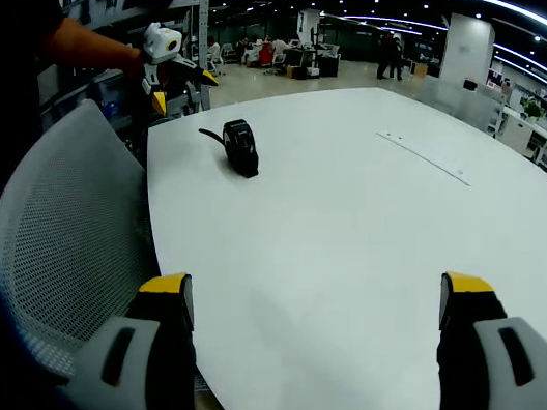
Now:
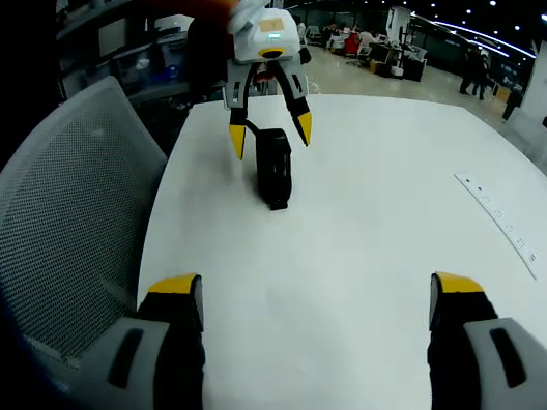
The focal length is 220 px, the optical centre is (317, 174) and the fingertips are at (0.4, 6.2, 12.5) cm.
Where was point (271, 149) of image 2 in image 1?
[240, 132]
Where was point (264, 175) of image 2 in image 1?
[236, 153]
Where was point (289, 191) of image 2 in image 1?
[257, 162]
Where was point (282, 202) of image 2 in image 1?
[253, 171]
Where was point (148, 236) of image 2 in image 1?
[152, 222]
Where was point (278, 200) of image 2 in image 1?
[249, 170]
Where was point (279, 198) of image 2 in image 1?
[250, 169]
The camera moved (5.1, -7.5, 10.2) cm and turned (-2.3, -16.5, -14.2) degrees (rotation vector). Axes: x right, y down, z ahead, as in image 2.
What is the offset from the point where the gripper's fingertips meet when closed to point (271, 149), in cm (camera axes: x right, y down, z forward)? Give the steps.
Match in image 1: (240, 132)
Lens distortion: too large to triangulate
Depth by eye ≈ 27.4 cm
Right of the camera = (x - centre x) · depth / focal length = (271 - 317) · 27.4 / 220 = -5.7 cm
Down from the camera = (y - centre y) · depth / focal length = (149 - 174) · 27.4 / 220 = -3.1 cm
From the fingertips = (right, down, depth) - fingertips = (-5.7, -3.1, 27.4) - (0.4, 6.2, 12.5) = (-6.1, -9.3, 14.9) cm
Is that point where the fingertips would close? no
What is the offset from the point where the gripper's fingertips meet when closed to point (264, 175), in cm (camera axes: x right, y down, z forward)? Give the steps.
Match in image 1: (236, 153)
Lens distortion: too large to triangulate
Depth by eye ≈ 28.3 cm
Right of the camera ≈ -7.0 cm
Down from the camera ≈ 0.1 cm
From the fingertips = (right, down, depth) - fingertips = (-7.0, 0.1, 28.3) - (0.4, 6.2, 12.5) = (-7.4, -6.1, 15.8) cm
Is that point where the fingertips would close? no
